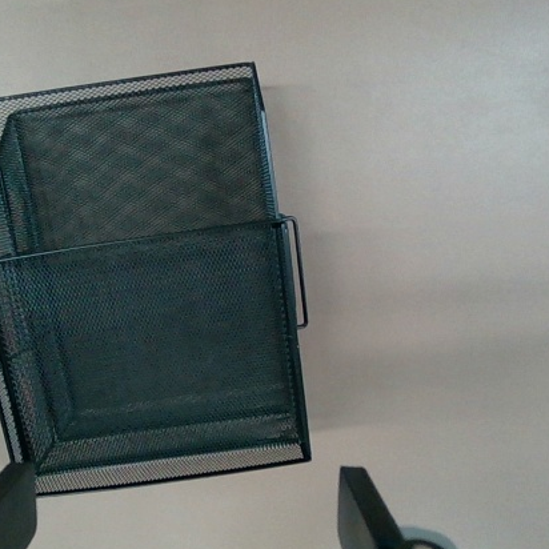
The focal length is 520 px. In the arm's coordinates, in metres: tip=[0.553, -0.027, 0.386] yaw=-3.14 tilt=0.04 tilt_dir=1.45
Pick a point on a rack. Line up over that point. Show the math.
Rack: at (143, 289)
Going straight down, the gripper lands at: (213, 292)
Gap right in the image ~ -0.074 m
Gap up in the image ~ 0.003 m
Image right, in the arm's axes = (cos(yaw), sin(yaw)) = (cos(-3.14), sin(-3.14)) = (-1.000, -0.002)
Image up, in the arm's axes = (-sin(yaw), cos(yaw)) = (0.002, -1.000)
Move = gap right * image right + gap up * image up = -0.074 * (-1.000, -0.002) + 0.003 * (0.002, -1.000) = (0.074, -0.003) m
New position = tip + move = (0.553, -0.027) + (0.074, -0.003) = (0.627, -0.030) m
Distance to move = sqrt(0.074**2 + (-0.003)**2) = 0.074 m
Already lined up (within 0.02 m)? 0.074 >= 0.02, so no
